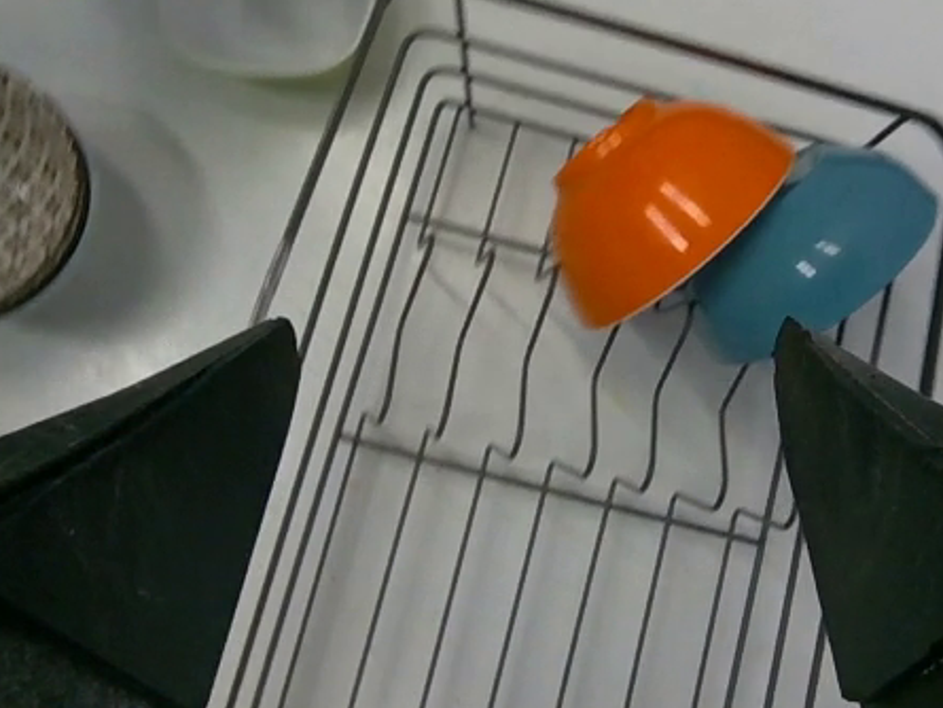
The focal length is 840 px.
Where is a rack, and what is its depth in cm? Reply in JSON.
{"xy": [532, 545], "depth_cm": 40.3}
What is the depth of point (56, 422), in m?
0.099
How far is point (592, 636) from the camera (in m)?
0.399
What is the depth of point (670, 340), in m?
0.429
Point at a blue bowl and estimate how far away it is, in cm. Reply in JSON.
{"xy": [852, 217], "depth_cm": 31.2}
